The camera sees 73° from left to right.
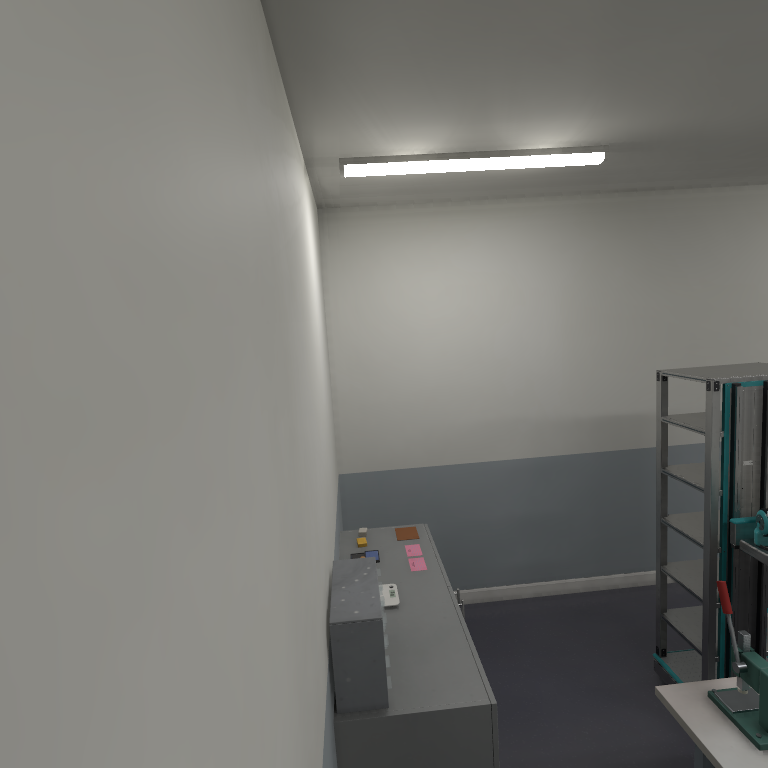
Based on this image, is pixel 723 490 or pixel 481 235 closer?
pixel 723 490

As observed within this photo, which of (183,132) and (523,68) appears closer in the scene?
(183,132)

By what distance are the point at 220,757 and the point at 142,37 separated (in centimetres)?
57.2

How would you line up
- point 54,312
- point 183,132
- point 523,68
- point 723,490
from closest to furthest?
1. point 54,312
2. point 183,132
3. point 523,68
4. point 723,490

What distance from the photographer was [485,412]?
3.412 meters

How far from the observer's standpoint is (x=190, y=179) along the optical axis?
47.2 cm

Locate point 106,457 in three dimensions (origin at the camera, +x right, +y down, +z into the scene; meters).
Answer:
(-0.148, 0.039, 0.275)

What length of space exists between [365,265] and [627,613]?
2.810 metres

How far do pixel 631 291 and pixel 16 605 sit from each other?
12.169 ft

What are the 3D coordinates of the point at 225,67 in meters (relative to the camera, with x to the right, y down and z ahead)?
(-0.208, -0.414, 0.672)

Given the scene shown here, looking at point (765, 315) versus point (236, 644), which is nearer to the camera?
point (236, 644)

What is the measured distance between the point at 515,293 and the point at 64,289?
3.286m

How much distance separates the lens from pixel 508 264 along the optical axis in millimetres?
3300

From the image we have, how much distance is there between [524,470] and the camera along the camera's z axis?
3483 millimetres

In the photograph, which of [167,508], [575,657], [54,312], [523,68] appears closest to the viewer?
[54,312]

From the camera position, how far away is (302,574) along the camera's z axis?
1078 millimetres

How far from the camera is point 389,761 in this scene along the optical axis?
5.140 ft

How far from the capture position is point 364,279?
10.655ft

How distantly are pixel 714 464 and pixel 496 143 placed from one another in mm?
1651

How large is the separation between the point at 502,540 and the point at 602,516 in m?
0.720

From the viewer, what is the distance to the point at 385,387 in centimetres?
334.4

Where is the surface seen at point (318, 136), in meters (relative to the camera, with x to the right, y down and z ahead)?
(-0.247, -0.933, 1.934)

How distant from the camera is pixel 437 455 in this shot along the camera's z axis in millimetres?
3426
